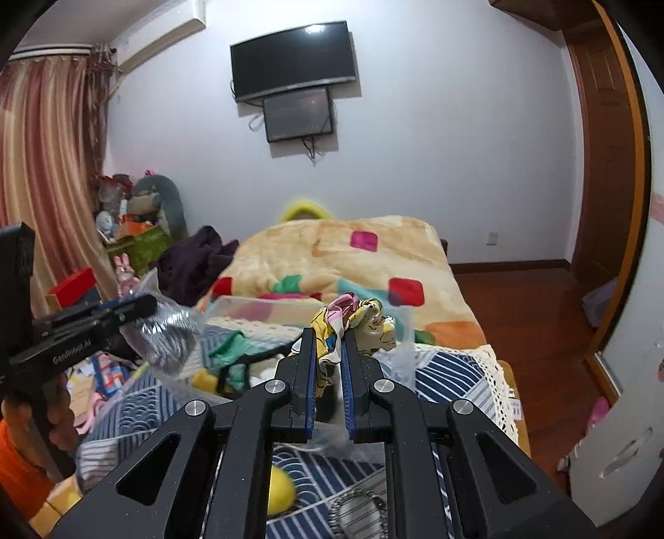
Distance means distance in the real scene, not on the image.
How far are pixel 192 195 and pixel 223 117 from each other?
60.1 centimetres

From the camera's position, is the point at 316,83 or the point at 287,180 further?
the point at 287,180

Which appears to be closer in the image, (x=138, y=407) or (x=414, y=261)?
(x=138, y=407)

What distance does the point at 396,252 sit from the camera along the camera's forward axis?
2.443ft

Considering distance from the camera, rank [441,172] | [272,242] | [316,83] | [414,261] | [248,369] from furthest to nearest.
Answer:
1. [441,172]
2. [316,83]
3. [272,242]
4. [414,261]
5. [248,369]

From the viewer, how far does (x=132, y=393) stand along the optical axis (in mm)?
262

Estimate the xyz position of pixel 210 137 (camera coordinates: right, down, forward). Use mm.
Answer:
(-755, -917, 1396)

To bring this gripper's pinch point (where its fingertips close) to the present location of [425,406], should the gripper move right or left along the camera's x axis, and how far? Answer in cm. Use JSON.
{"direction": "right", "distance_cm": 3.2}

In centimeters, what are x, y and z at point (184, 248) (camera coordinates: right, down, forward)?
(-51.8, -9.9, 84.1)

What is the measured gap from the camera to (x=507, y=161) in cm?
123.0

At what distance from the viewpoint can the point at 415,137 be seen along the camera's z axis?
50.49 inches

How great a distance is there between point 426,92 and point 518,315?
1398 mm

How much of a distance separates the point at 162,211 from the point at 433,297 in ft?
5.721

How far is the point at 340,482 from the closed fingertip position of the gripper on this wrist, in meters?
0.153

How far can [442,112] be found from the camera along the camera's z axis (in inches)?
46.32

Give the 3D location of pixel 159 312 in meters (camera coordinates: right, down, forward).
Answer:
(-0.141, 0.032, 0.185)

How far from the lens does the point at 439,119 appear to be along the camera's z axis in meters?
1.201

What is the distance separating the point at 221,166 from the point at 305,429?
1.757 metres

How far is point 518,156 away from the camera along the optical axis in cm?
119.5

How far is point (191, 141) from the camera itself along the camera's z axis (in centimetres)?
141.2

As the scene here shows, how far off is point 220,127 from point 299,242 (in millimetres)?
1180

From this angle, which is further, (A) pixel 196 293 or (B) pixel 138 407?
(A) pixel 196 293

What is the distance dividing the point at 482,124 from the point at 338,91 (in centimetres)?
90.2

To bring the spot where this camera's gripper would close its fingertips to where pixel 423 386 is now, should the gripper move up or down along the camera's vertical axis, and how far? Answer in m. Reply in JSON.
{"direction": "down", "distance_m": 0.087}

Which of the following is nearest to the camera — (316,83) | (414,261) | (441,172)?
(414,261)

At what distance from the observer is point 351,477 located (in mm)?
176

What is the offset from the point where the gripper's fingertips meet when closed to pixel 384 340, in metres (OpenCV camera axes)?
(0.031, -0.001, 0.005)
